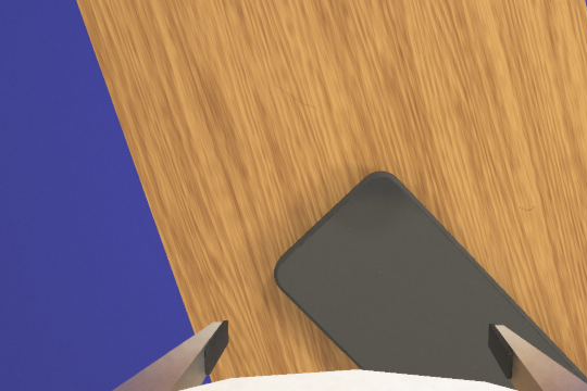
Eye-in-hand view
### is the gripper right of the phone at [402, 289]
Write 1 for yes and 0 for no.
0

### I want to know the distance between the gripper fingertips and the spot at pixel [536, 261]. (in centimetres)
About 12.8 centimetres from the spot at pixel [536, 261].

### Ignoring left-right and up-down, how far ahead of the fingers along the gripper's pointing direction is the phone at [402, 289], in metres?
Approximately 0.093 metres.

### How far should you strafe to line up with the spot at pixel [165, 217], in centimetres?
About 8.7 centimetres left, I think.

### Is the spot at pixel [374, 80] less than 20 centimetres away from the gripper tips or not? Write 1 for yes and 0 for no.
1

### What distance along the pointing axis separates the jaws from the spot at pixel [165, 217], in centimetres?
The spot at pixel [165, 217]: 10.2 centimetres.

